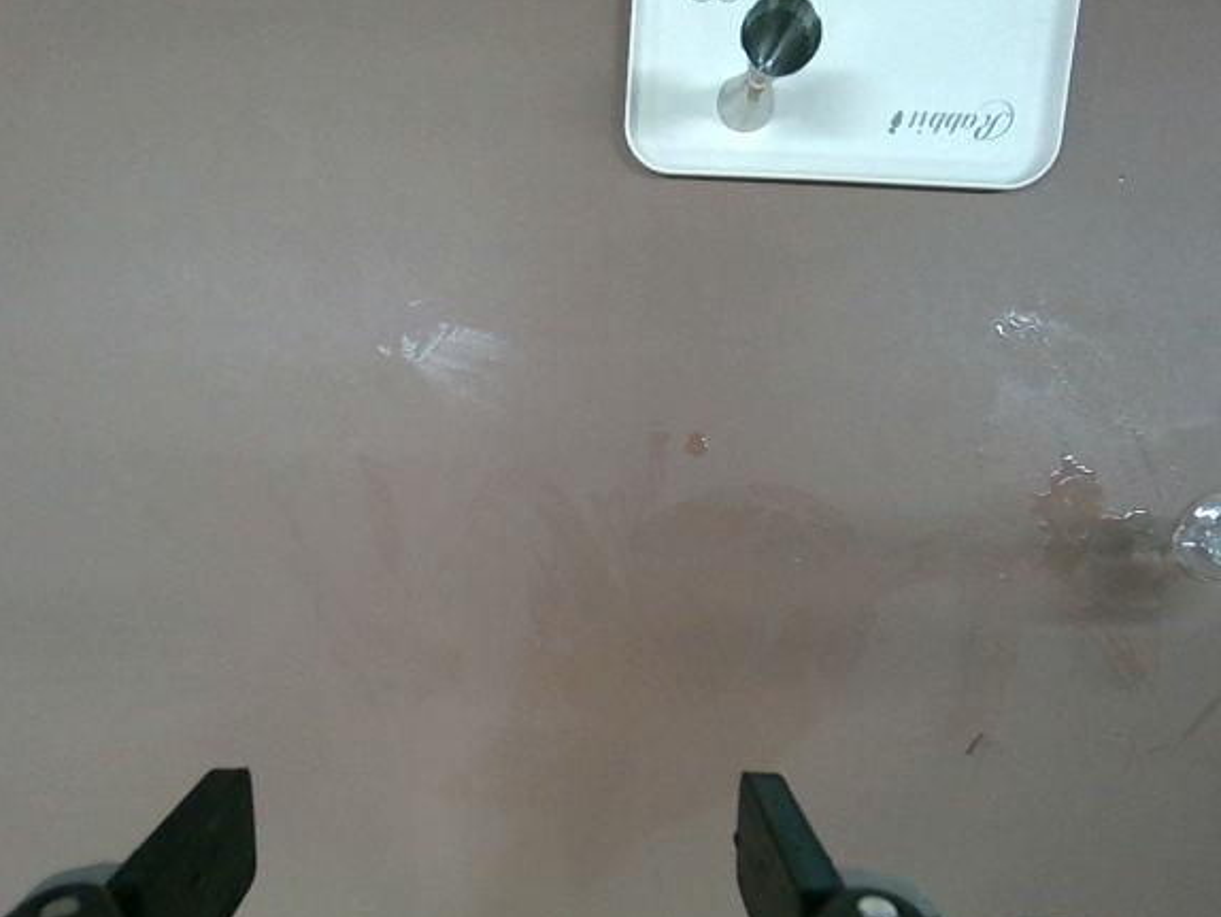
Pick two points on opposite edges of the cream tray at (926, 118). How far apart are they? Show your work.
True size ~ 31.3 cm
Opposite edges: (626, 90), (1068, 90)
Size in pixels = 1068 - 626 = 442 px
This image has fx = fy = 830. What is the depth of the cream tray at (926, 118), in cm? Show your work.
Distance = focal length * true size / size in pixels = 830 * 31.3 / 442 = 58.8 cm
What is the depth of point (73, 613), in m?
0.661
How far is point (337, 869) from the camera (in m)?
0.684
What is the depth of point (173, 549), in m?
0.651
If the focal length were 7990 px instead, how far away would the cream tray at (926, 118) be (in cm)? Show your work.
Distance = focal length * true size / size in pixels = 7990 * 31.3 / 442 = 565.8 cm
